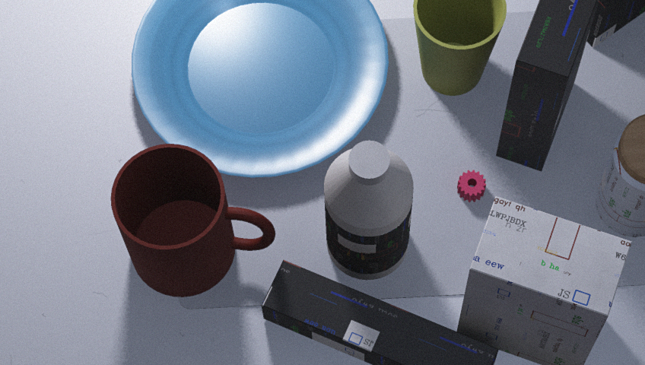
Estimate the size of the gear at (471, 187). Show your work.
Physical size ≈ 2.4 cm
Endpoints: (471, 172), (471, 200)
Size in pixels = 200 − 172 = 28 px
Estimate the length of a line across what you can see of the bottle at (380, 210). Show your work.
Physical size ≈ 6.5 cm
Endpoints: (325, 210), (411, 210)
Size in pixels = 411 − 325 = 86 px
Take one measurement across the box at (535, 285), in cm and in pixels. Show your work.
Physical size ≈ 10.1 cm
Endpoints: (472, 264), (609, 311)
Size in pixels = √((609 − 472)² + (311 − 264)²) = 145 px
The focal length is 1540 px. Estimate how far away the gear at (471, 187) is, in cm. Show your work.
Distance = focal length × physical size / size in pixels = 1540 × 2.4 / 28 = 132.0 cm
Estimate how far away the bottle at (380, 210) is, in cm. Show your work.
Distance = focal length × physical size / size in pixels = 1540 × 6.5 / 86 = 116.4 cm
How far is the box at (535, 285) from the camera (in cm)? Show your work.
Distance = focal length × physical size / size in pixels = 1540 × 10.1 / 145 = 107.3 cm
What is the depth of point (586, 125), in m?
1.304
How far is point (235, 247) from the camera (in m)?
1.238
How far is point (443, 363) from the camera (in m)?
1.190
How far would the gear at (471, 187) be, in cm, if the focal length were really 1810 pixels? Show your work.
Distance = focal length × physical size / size in pixels = 1810 × 2.4 / 28 = 155.1 cm
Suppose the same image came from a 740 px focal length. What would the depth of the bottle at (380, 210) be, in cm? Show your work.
Distance = focal length × physical size / size in pixels = 740 × 6.5 / 86 = 55.9 cm
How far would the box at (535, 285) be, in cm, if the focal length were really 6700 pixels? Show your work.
Distance = focal length × physical size / size in pixels = 6700 × 10.1 / 145 = 466.7 cm
